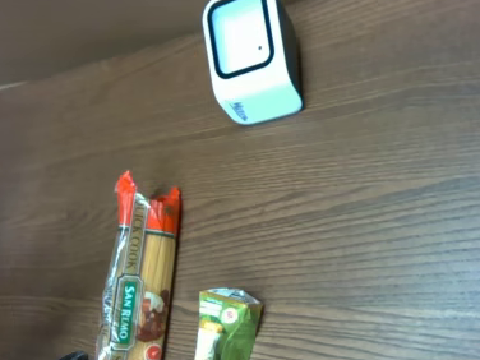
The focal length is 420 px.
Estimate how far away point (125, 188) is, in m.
0.471
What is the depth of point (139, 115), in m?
0.588
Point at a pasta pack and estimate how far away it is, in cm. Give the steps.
Location: (141, 268)
Edges: (102, 313), (166, 321)
Apparent size = sqrt((166 - 102)^2 + (321 - 313)^2) = 64 px
Actual size: about 6.6 cm
Distance = focal length * actual size / apparent size = 420 * 6.6 / 64 = 43.3 cm
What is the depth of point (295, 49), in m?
0.484
